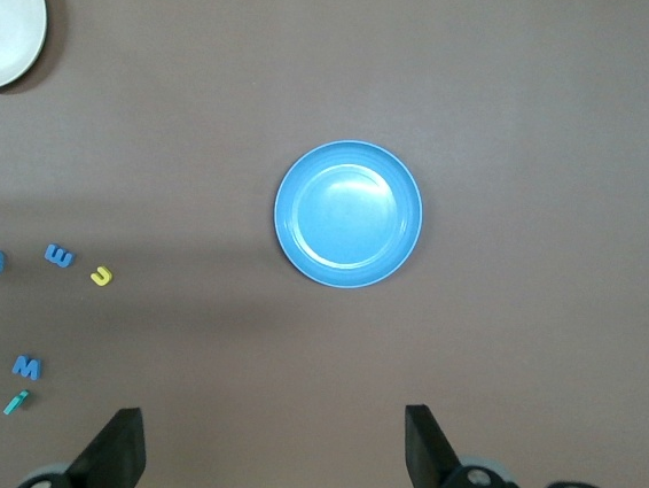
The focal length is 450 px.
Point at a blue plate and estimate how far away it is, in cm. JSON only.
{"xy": [350, 203], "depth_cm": 60.9}
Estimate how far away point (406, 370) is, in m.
0.641
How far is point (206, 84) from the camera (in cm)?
59.9
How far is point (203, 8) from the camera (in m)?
0.586
